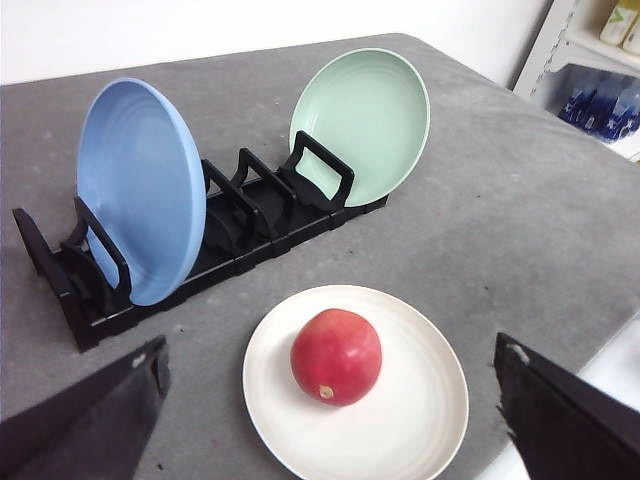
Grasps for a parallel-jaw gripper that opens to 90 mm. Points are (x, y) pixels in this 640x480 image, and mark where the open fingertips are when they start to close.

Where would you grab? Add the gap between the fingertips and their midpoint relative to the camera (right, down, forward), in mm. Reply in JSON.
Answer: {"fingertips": [[307, 318], [366, 397]], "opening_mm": 89, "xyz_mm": [2, 102, 395]}

